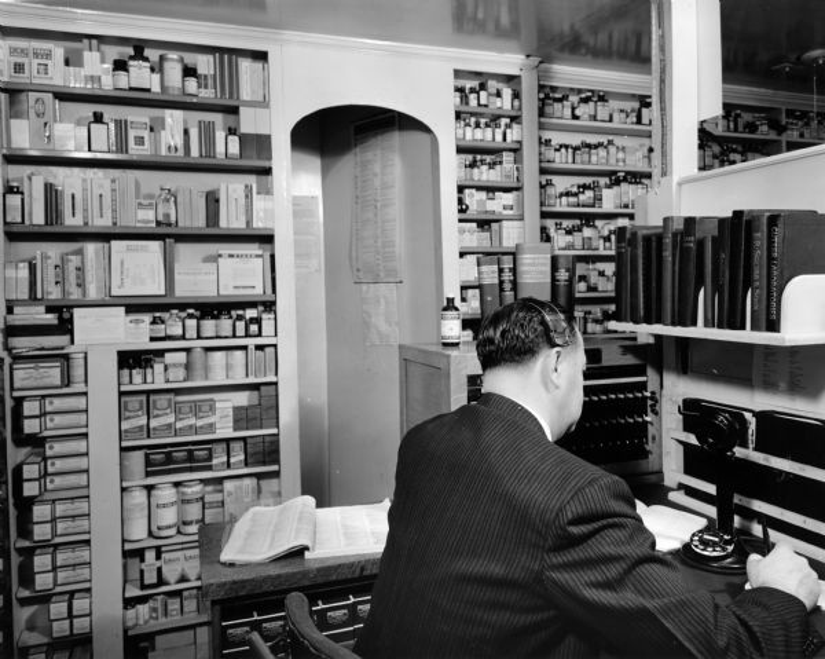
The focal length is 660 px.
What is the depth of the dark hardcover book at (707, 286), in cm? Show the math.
Opposite edges: (709, 235), (706, 327)
True span ~ 26.0 cm
Span in pixels = sqrt((709 - 706)**2 + (327 - 235)**2) = 92 px
Depth = focal length * true span / span in pixels = 660 * 26.0 / 92 = 186.5 cm
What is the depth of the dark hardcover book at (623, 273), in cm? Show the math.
Opposite edges: (622, 225), (622, 321)
True span ~ 31.9 cm
Span in pixels = 321 - 225 = 96 px
Depth = focal length * true span / span in pixels = 660 * 31.9 / 96 = 219.3 cm
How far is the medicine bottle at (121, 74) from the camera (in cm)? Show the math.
Opposite edges: (119, 58), (120, 90)
True span ~ 17.2 cm
Span in pixels = sqrt((120 - 119)**2 + (90 - 58)**2) = 32 px
Depth = focal length * true span / span in pixels = 660 * 17.2 / 32 = 354.8 cm
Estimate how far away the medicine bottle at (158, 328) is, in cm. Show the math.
Opposite edges: (157, 313), (157, 340)
True span ~ 15.0 cm
Span in pixels = 340 - 313 = 27 px
Depth = focal length * true span / span in pixels = 660 * 15.0 / 27 = 366.7 cm
